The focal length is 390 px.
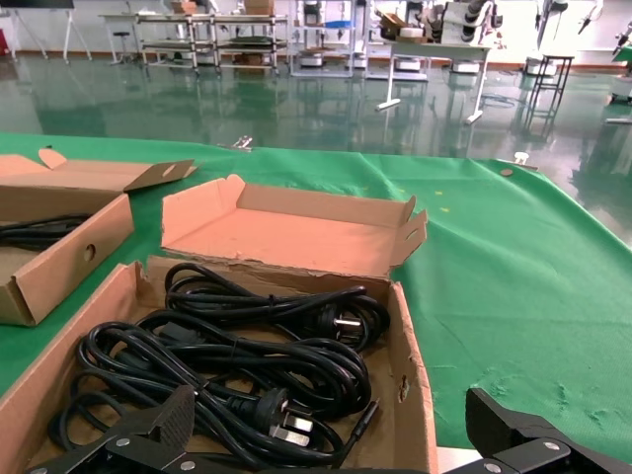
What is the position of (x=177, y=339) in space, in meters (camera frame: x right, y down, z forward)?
(-0.112, 0.080, 0.307)

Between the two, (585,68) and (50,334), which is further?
(585,68)

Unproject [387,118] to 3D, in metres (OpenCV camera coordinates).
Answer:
(0.583, -1.007, 3.242)

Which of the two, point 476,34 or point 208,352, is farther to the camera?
point 476,34

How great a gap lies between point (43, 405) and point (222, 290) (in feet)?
0.487

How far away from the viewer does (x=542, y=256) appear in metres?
0.439

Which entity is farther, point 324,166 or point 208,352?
point 324,166

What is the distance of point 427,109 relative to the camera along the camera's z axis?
345.7 centimetres

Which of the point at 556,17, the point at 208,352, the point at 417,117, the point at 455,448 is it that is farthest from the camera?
the point at 556,17

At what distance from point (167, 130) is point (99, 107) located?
3.572 feet

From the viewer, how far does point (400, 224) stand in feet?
1.580

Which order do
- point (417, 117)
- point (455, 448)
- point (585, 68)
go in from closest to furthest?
1. point (455, 448)
2. point (417, 117)
3. point (585, 68)

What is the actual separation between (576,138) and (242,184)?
3.201 metres

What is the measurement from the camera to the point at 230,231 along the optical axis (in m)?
0.459

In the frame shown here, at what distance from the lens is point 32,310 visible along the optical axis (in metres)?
0.333

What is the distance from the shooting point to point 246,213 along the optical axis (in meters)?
0.516

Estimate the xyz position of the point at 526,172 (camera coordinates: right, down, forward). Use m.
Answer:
(0.340, -0.109, 0.626)

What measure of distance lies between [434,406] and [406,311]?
7.1cm

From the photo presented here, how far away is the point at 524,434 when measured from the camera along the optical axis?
10.7 centimetres

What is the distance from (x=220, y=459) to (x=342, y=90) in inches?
162.21

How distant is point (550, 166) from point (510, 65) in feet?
7.687

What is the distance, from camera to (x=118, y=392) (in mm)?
272

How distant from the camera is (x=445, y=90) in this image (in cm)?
394.5
